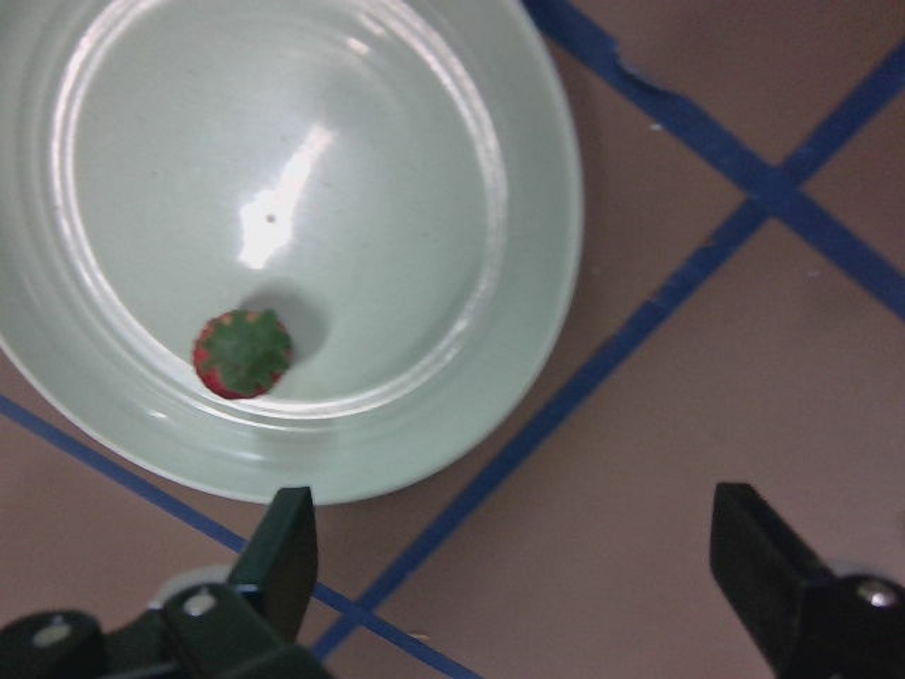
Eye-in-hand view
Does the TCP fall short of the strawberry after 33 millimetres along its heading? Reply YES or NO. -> YES
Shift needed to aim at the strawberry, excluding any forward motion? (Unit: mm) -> left by 82, up by 25
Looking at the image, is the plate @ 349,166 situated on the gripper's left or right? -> left
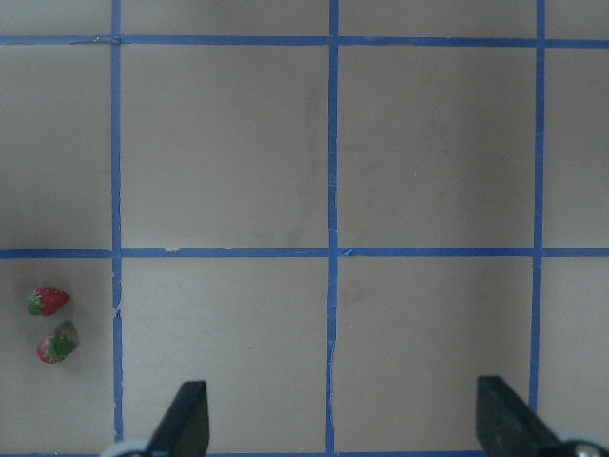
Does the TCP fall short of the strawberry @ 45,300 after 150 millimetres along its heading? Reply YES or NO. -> YES
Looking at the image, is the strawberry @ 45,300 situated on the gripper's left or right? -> left
